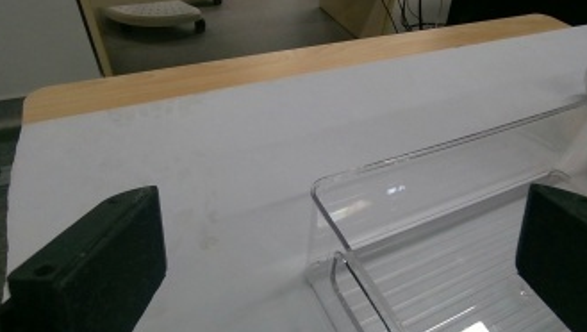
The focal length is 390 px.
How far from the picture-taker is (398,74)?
1.464 ft

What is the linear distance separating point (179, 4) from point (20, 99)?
0.83 meters

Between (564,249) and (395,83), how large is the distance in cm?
37.4

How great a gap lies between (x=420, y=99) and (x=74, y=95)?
365mm

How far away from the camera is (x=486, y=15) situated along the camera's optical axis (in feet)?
4.46

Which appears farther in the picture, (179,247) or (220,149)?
(220,149)

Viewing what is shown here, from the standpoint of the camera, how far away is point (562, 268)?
0.262 feet

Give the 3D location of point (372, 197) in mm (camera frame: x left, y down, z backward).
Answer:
(-62, 25, -303)

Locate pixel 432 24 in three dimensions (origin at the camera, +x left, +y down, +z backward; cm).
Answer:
(-65.0, -66.2, -181.4)

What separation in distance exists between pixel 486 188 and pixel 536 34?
0.37 m

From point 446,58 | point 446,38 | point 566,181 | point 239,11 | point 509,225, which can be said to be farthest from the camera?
point 239,11

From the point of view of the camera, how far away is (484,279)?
252mm

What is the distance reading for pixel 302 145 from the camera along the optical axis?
0.34 m

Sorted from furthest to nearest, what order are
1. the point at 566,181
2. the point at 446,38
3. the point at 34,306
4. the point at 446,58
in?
the point at 446,38 > the point at 446,58 > the point at 566,181 > the point at 34,306

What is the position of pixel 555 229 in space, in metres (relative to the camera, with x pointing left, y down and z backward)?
(-0.057, 0.014, -0.082)

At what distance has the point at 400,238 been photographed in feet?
0.90

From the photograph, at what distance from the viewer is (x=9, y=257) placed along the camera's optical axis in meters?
0.25

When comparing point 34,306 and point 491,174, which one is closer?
point 34,306

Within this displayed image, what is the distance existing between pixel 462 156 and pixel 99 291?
33.5 centimetres

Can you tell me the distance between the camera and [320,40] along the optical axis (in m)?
1.86

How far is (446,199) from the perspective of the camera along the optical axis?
30.4 centimetres

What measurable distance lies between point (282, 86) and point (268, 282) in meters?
0.23
